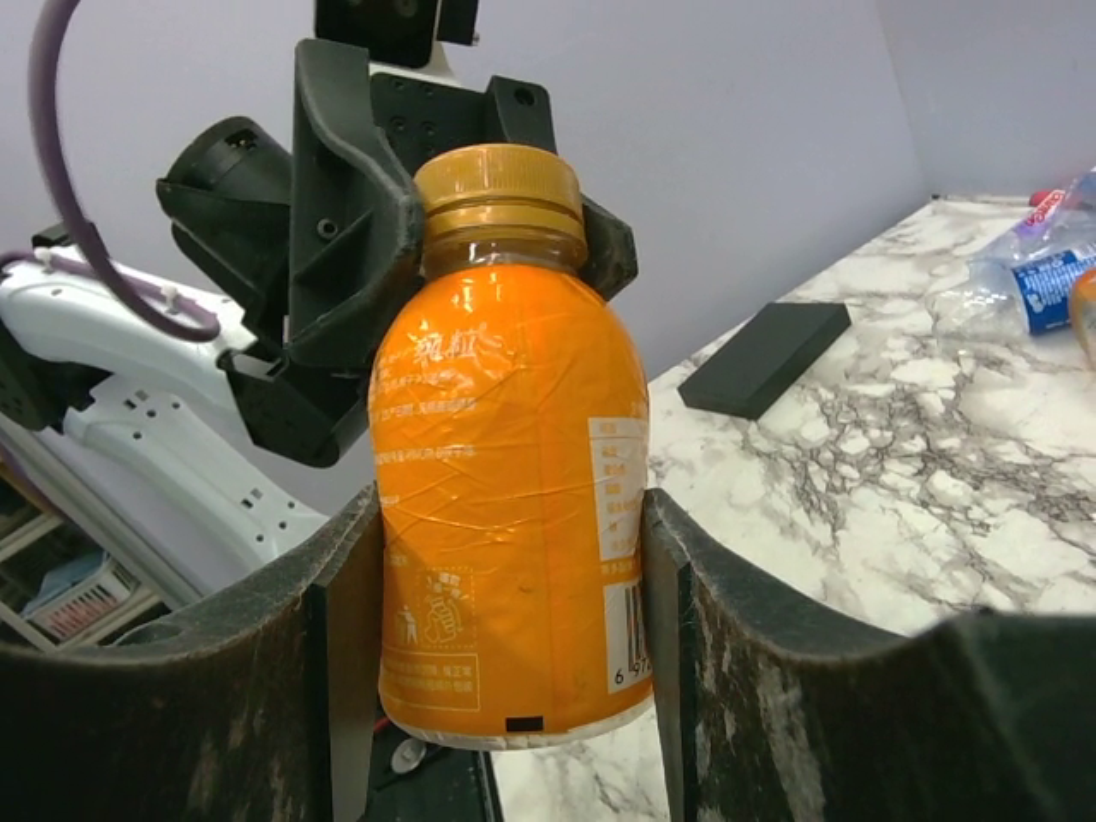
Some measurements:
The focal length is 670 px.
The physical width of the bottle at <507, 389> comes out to 5.3 centimetres.
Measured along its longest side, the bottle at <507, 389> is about 11.4 centimetres.
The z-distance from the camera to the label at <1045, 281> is 49.8 centimetres.
